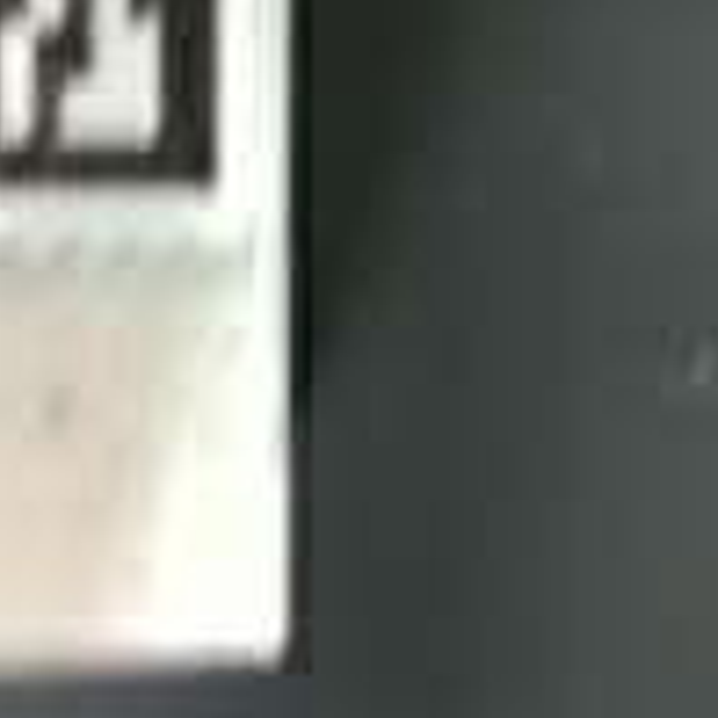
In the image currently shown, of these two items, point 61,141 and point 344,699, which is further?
point 344,699

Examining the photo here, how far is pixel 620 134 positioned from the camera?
125 millimetres

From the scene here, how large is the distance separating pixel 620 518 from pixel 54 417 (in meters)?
0.07

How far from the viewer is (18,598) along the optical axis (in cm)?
9.2

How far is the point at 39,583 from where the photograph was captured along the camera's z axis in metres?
0.09

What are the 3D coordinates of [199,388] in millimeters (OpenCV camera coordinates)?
(-13, 1, 93)

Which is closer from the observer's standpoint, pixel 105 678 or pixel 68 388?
pixel 68 388

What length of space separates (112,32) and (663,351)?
0.222 feet

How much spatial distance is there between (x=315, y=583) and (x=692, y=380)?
4.4cm

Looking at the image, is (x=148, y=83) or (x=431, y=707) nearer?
(x=148, y=83)

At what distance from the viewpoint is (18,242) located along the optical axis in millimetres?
90

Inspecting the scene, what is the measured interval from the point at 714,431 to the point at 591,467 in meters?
0.01

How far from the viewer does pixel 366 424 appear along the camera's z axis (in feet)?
0.41

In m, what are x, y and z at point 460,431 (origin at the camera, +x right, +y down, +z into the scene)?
(0.011, 0.004, 0.127)

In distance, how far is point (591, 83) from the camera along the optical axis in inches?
4.90

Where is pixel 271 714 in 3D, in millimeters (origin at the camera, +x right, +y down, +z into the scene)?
(-10, 22, 128)

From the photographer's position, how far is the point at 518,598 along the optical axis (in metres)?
0.13

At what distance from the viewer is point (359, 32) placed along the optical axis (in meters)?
0.12

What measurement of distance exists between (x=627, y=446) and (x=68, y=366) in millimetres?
65

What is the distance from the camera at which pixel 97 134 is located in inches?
3.54
